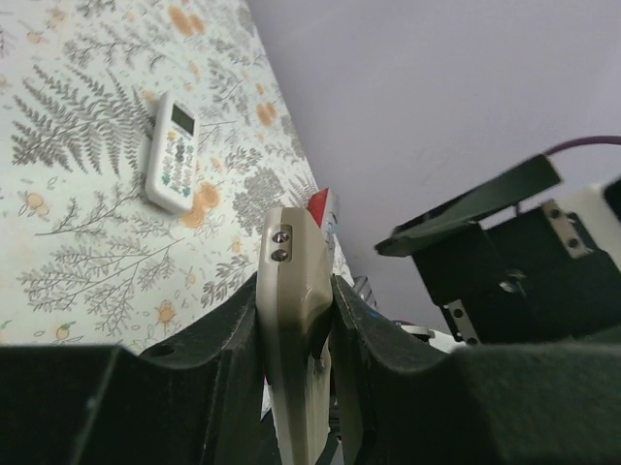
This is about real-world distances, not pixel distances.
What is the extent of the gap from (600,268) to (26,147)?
14.81 inches

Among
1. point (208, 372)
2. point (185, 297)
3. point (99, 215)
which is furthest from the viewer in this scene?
point (185, 297)

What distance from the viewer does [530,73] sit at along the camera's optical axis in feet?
1.988

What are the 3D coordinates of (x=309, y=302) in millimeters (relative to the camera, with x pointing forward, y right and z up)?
(106, 2, -19)

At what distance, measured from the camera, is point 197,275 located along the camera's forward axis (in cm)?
38.0

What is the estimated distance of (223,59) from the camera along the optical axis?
0.556 m

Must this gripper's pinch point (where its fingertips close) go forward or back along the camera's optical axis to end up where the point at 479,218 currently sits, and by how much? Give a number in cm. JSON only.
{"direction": "forward", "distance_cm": 7.1}

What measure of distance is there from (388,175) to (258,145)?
0.281m

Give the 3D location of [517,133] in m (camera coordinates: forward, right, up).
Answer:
(0.634, 0.361, 0.173)

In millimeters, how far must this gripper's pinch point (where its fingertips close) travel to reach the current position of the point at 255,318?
50

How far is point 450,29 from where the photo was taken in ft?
2.076

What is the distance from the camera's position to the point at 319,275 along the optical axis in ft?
0.388

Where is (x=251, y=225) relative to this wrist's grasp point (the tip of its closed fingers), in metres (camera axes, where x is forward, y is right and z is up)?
(0.344, -0.065, 0.032)

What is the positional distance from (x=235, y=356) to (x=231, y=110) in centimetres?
50.8

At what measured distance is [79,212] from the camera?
11.30 inches

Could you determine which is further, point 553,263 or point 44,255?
point 44,255

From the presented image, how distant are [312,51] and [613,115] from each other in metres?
0.511

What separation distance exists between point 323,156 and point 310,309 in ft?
2.250

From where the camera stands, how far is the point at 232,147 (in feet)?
1.662

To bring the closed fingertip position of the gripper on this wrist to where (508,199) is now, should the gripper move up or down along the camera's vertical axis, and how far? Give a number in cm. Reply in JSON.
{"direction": "up", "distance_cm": 3.9}

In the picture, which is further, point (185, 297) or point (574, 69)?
point (574, 69)

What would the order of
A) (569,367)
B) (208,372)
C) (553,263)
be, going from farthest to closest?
1. (553,263)
2. (208,372)
3. (569,367)

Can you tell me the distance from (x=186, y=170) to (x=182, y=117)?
0.065m

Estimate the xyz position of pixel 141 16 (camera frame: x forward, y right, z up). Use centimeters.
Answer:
(41.9, -18.0, 24.5)

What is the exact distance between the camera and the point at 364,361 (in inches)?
2.60

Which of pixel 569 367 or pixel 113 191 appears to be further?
pixel 113 191

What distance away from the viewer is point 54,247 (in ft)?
0.863
